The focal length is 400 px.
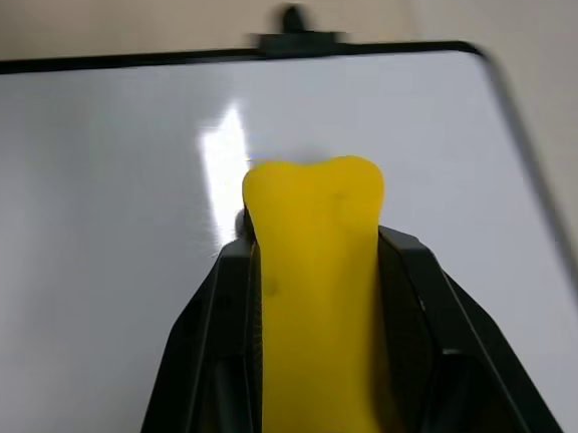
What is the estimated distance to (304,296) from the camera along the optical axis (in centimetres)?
8.7

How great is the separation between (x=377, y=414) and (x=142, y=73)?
105mm

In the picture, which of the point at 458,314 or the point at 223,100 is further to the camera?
the point at 223,100

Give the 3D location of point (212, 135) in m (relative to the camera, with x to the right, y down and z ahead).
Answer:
(-0.022, -0.023, 0.111)

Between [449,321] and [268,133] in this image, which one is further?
[268,133]

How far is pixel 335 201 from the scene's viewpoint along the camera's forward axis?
0.098m

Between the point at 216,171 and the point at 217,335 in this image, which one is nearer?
the point at 217,335

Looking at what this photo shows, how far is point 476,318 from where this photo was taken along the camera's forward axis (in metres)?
0.068

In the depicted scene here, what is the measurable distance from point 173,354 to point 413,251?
0.163 feet

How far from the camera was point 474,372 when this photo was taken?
0.203 ft

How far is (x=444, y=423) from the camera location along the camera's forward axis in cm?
6.7

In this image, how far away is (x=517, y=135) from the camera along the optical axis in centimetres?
12.6

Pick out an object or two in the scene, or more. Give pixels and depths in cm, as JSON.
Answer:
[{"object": "yellow eraser", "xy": [315, 300], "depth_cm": 8.7}]

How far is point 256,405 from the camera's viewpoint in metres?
0.066

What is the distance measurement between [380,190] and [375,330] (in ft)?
0.117

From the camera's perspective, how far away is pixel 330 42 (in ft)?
0.415

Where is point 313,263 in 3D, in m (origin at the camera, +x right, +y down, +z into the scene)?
(0.006, 0.011, 0.090)
